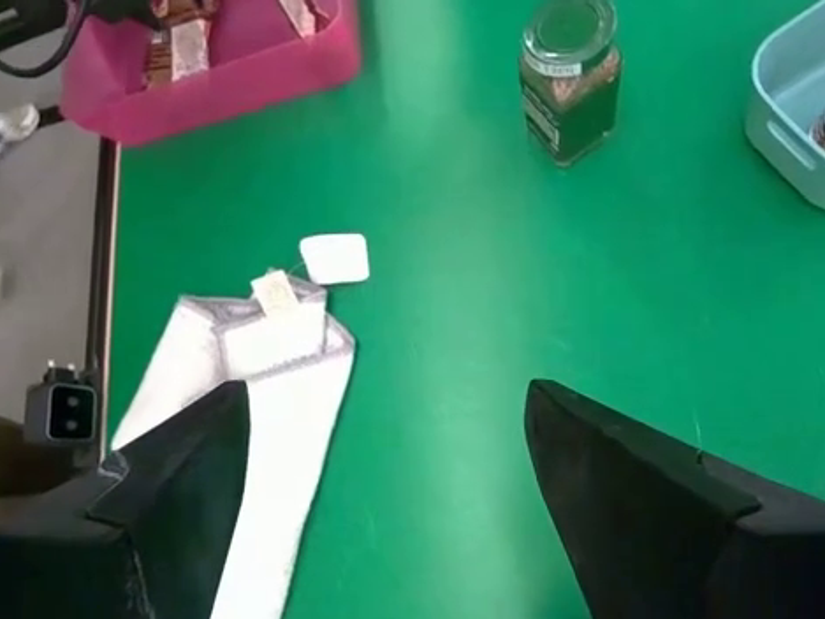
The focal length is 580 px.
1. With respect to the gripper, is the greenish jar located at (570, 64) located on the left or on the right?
right
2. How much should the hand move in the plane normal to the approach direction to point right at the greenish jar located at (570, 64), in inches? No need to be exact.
right by 4 / up by 3
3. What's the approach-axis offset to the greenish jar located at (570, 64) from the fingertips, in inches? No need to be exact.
9
